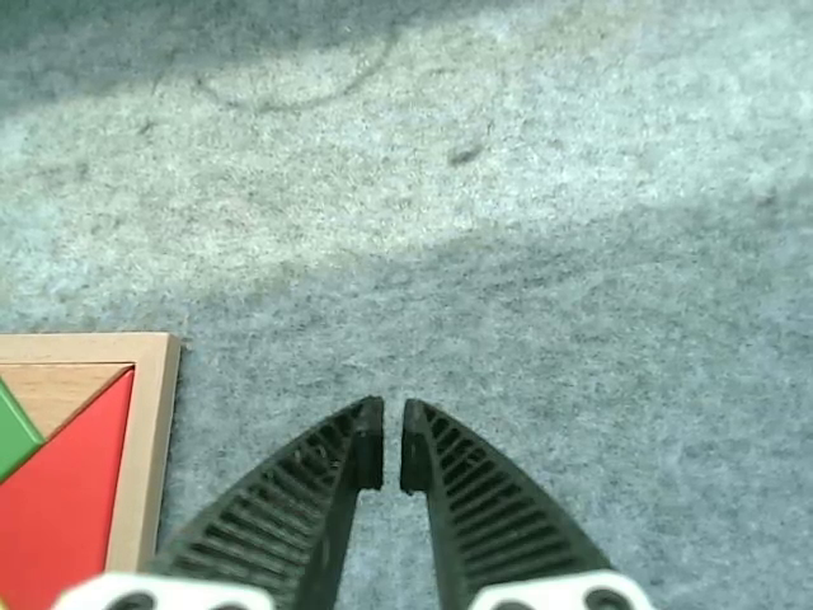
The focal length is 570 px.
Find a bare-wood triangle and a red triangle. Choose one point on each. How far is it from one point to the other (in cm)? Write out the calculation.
Bare-wood triangle: pixel (52, 393), depth ≈ 17.8 cm
Red triangle: pixel (57, 498), depth ≈ 16.8 cm
Offset across the image ≈ 3.0 cm
Depth offset = 17.8 − 16.8 = 1.0 cm
Distance = √(offset across the image² + depth offset²) = √(3.0² + 1.0²) = 3.2 cm
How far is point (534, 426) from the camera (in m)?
0.173
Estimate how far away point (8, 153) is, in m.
0.218
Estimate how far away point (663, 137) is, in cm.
19.7
